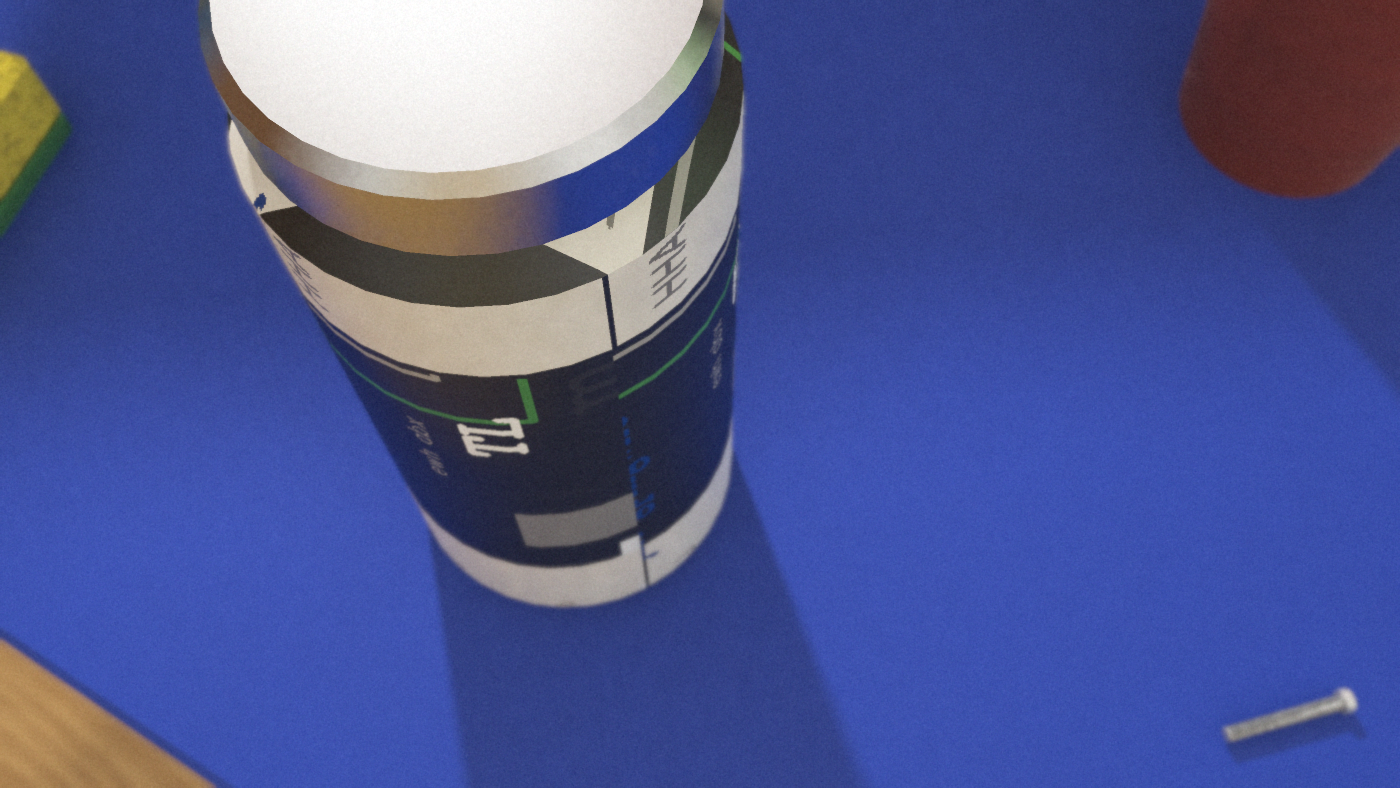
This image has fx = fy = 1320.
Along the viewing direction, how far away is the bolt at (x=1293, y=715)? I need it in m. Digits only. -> 0.250
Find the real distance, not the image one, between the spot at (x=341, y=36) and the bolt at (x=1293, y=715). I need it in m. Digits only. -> 0.211
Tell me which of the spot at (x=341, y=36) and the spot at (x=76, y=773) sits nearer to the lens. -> spot at (x=341, y=36)
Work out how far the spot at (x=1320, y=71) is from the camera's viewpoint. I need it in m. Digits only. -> 0.264
